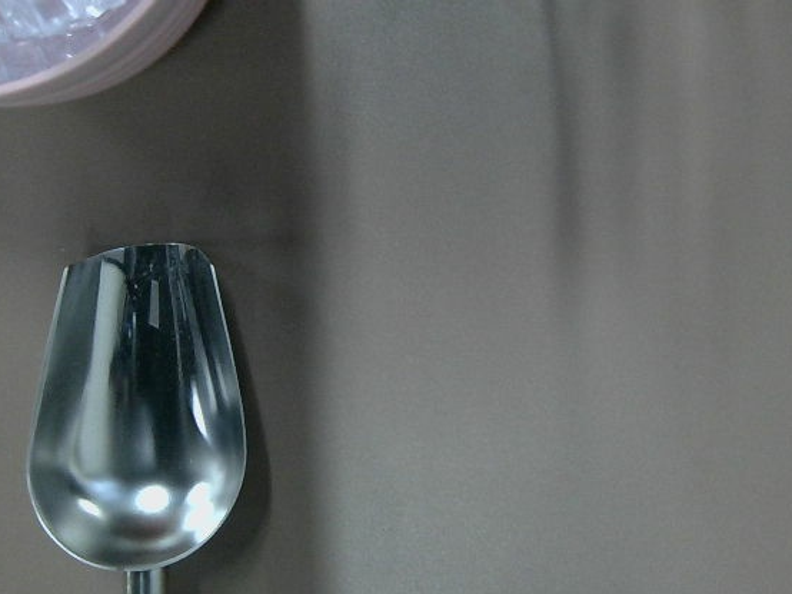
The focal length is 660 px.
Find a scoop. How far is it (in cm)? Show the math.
Position in the image: (137, 451)
Endpoints: (30, 445), (241, 478)
Size in the image = sqrt((241 - 30)^2 + (478 - 445)^2) = 214 px
True size ≈ 9.6 cm
Depth = focal length * true size / size in the image = 660 * 9.6 / 214 = 29.6 cm
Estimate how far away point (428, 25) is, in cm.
31.5
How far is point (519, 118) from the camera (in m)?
0.319
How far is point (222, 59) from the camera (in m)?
0.316
